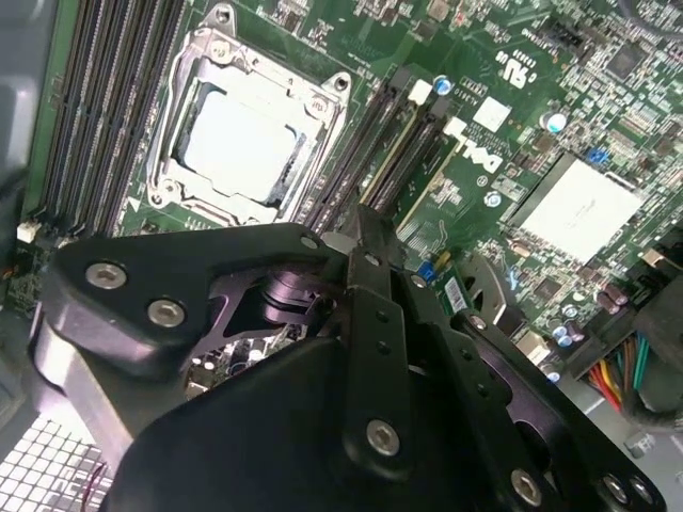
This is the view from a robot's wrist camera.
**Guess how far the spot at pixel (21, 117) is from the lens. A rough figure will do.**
approx. 194 mm

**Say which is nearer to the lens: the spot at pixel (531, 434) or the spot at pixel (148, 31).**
the spot at pixel (531, 434)

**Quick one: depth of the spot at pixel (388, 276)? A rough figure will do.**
approx. 129 mm

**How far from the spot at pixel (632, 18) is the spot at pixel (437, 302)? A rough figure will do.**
approx. 137 mm

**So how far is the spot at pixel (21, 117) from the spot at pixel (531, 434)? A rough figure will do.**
approx. 240 mm

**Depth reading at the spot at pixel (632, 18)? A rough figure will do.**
approx. 160 mm

